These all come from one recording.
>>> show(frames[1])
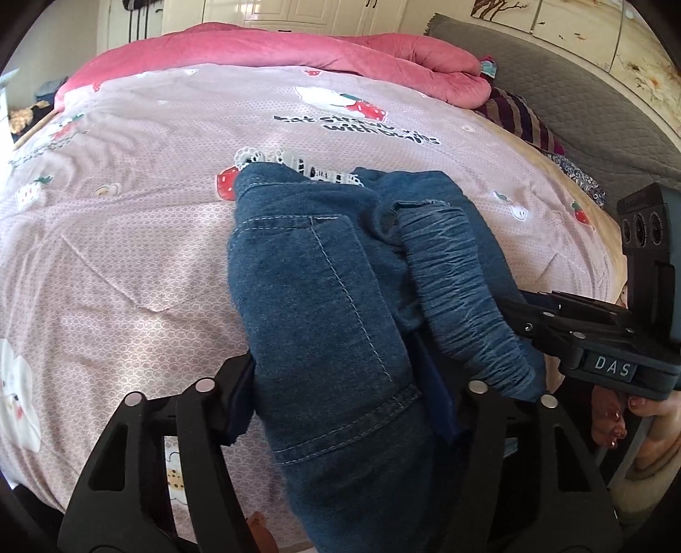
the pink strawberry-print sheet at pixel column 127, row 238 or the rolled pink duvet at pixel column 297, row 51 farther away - The rolled pink duvet.
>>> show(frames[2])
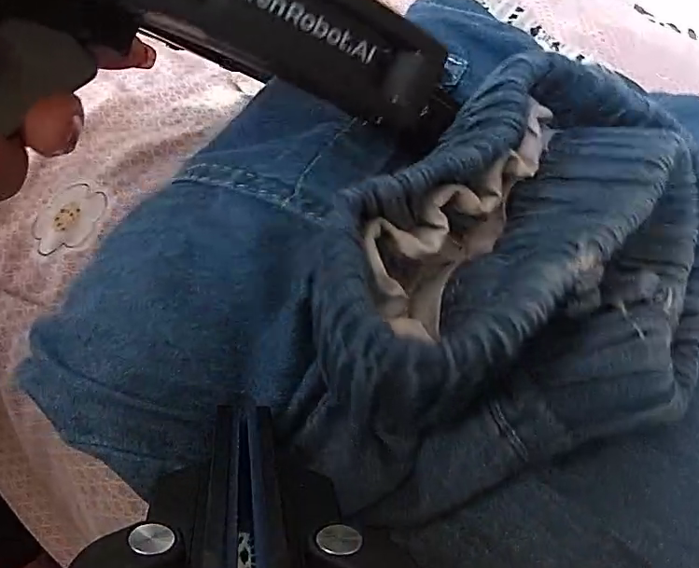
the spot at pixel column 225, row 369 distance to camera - 0.13 m.
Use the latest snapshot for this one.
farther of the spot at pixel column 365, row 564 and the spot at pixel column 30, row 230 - The spot at pixel column 30, row 230.
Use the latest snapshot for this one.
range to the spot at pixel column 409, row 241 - 0.13 m.
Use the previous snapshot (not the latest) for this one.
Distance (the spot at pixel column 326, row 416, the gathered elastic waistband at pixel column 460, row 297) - 0.07 m.
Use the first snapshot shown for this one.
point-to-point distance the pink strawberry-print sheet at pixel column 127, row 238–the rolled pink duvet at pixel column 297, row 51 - 0.65 m.
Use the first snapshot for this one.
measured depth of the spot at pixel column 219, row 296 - 0.13 m.
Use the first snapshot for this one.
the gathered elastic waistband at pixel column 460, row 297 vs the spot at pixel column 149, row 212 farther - The spot at pixel column 149, row 212.
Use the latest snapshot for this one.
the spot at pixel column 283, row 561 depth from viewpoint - 0.08 m.
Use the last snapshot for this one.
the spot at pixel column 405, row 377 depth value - 0.12 m.
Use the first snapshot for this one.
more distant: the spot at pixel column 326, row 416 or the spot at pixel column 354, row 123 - The spot at pixel column 354, row 123.
